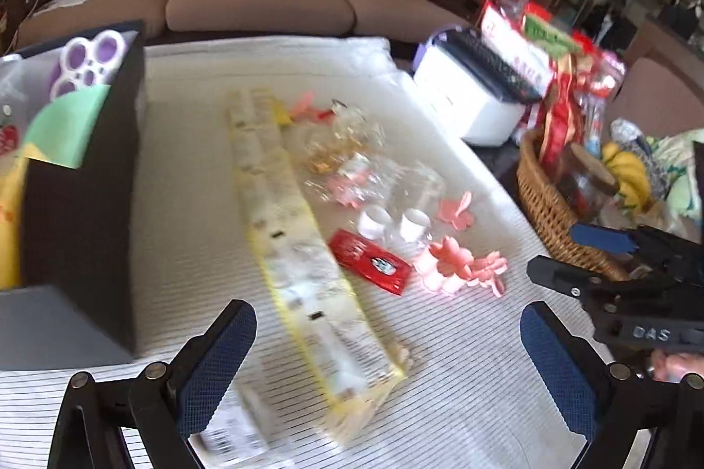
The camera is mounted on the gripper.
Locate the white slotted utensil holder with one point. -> no white slotted utensil holder visible
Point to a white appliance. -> (467, 100)
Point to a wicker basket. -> (549, 208)
